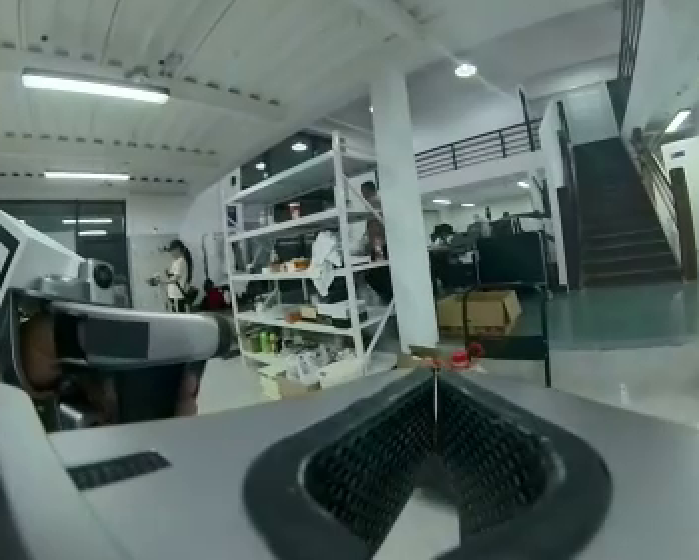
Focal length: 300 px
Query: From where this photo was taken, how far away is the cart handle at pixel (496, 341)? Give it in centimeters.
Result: roughly 164.6 cm
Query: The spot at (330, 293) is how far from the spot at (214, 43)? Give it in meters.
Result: roughly 2.223 m
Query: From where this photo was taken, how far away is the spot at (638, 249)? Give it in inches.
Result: roughly 106.7 in
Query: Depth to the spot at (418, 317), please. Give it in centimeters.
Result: roughly 234.4 cm
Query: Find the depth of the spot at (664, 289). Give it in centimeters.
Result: roughly 201.6 cm
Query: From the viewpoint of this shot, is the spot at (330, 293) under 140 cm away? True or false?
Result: false
